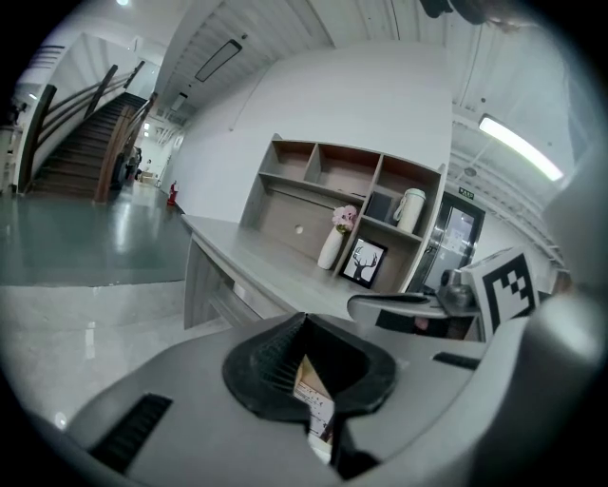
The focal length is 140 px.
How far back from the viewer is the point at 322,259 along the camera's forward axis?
64.4cm

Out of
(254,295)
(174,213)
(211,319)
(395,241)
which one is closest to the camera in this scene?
(254,295)

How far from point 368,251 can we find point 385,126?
69.9 centimetres

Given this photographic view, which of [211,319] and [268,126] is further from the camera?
[268,126]

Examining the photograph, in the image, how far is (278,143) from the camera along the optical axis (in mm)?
733

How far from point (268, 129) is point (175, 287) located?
1370 mm

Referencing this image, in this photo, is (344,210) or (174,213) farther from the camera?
(174,213)

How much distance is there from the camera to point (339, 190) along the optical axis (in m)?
0.562

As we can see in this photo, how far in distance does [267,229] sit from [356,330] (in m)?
0.866

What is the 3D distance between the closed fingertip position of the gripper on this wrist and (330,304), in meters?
0.264

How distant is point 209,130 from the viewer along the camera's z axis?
1.643 m

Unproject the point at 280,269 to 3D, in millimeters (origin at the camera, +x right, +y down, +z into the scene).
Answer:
(-68, 83, 443)

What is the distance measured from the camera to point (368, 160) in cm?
57.3

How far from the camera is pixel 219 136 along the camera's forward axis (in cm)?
143.7

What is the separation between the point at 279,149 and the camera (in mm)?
804

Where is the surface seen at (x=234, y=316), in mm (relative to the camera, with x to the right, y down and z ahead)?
(-373, 400, 690)

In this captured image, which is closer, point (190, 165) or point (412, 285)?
point (190, 165)

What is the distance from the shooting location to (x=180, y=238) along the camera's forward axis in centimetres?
124.8

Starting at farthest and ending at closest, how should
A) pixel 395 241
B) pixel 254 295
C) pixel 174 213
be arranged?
1. pixel 174 213
2. pixel 395 241
3. pixel 254 295

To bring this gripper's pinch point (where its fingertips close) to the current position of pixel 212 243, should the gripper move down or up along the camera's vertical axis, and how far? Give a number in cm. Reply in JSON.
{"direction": "up", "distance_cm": 5.4}

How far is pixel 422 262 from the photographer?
253.2 centimetres

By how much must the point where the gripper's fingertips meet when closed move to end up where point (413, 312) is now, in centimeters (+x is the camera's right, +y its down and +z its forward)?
(9.0, 0.8, -0.9)

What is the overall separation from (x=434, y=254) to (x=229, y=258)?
11.972ft

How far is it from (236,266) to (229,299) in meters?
0.591

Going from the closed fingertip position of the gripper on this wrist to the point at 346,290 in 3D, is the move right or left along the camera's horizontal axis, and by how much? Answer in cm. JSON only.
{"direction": "right", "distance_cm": 14.7}

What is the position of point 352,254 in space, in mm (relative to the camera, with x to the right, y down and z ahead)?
(231, 51, 632)

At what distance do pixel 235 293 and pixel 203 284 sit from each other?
0.634 ft
